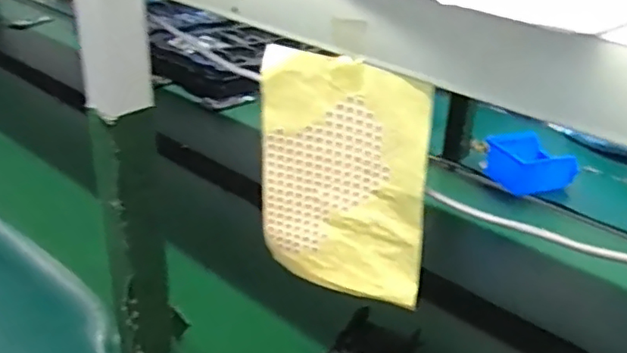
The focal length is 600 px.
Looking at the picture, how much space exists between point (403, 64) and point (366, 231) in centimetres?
13.0

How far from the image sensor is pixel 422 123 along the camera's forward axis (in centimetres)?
36.2

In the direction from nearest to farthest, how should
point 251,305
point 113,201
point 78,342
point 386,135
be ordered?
point 386,135, point 113,201, point 78,342, point 251,305

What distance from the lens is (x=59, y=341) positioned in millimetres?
738

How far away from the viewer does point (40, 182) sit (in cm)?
120.2

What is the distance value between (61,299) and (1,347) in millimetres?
82

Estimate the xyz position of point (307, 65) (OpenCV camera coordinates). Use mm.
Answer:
(-3, -72, 389)

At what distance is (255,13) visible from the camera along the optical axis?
1.383 feet

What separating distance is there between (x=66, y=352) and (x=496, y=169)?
29.11 inches

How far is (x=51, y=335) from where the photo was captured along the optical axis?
0.75 meters

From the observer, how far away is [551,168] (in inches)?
40.45

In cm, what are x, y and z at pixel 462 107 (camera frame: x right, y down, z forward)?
(26.7, -12.4, 105.5)

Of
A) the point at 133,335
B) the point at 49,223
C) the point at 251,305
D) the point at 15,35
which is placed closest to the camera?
the point at 133,335

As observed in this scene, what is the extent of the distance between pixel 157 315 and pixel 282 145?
0.993ft

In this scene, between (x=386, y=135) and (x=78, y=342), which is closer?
(x=386, y=135)

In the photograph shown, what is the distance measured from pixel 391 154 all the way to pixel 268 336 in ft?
1.62

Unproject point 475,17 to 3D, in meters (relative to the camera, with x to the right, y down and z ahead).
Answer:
(0.082, -0.081, 0.297)

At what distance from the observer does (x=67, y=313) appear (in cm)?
77.1

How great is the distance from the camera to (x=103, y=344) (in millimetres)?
722

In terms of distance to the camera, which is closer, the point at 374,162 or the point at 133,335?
the point at 374,162

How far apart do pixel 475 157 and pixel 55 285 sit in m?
0.72

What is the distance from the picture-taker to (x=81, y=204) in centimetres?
121.6
